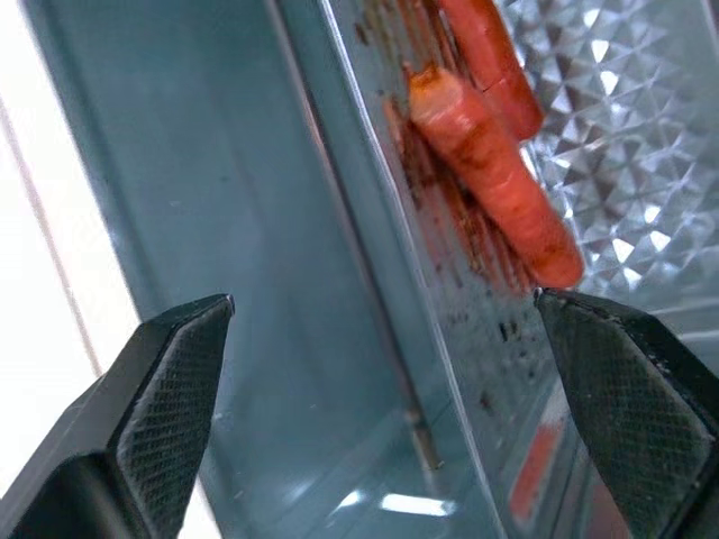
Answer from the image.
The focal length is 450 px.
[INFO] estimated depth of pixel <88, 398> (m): 0.062
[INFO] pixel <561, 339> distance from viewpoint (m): 0.093
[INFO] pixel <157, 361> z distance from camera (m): 0.066
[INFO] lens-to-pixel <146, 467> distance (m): 0.061
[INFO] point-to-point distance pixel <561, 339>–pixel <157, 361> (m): 0.077
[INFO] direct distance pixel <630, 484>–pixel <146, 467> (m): 0.074
